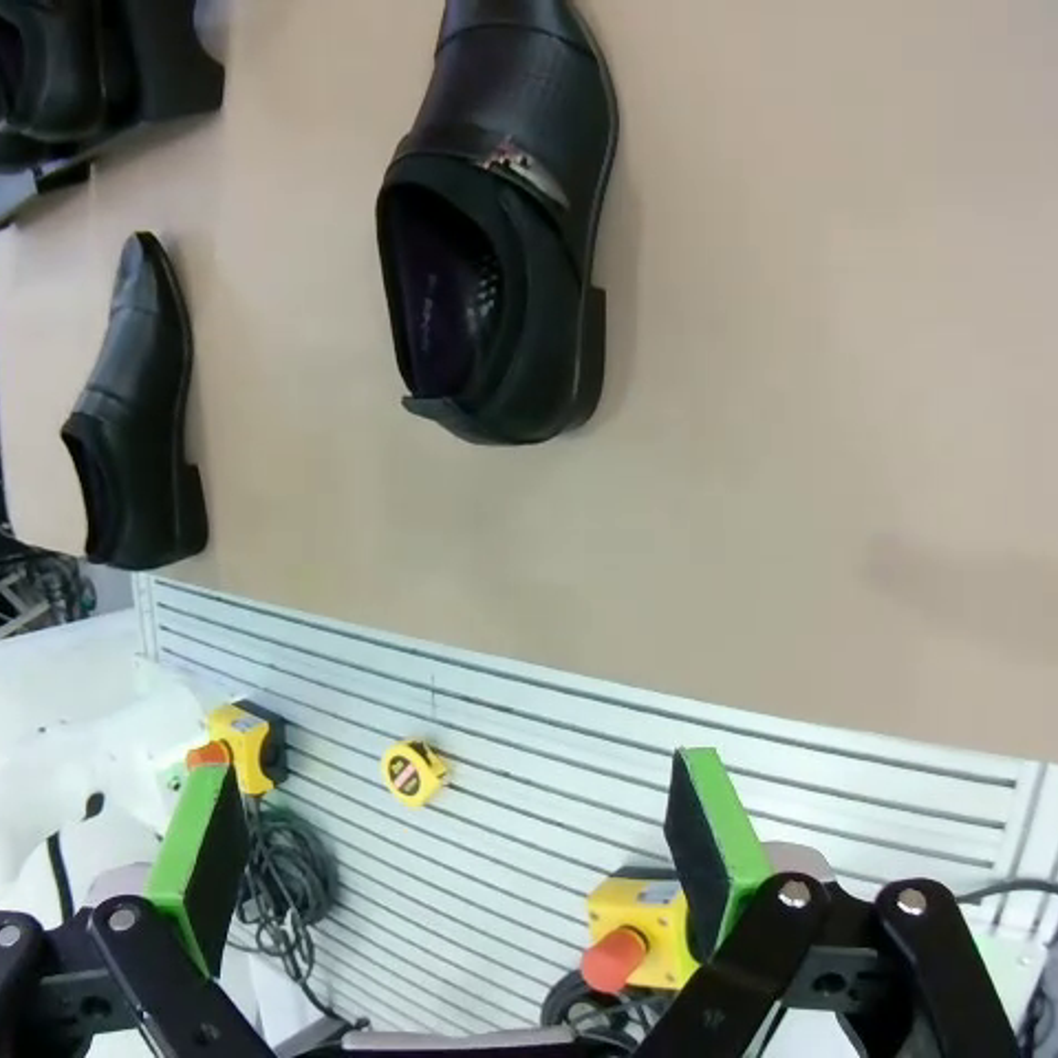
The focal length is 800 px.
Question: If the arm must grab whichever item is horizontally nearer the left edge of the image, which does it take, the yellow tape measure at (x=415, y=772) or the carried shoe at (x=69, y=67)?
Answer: the carried shoe

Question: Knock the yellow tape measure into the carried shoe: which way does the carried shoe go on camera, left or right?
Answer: left

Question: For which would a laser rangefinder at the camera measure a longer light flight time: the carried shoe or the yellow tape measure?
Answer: the yellow tape measure

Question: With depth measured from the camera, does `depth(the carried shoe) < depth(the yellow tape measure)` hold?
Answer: yes

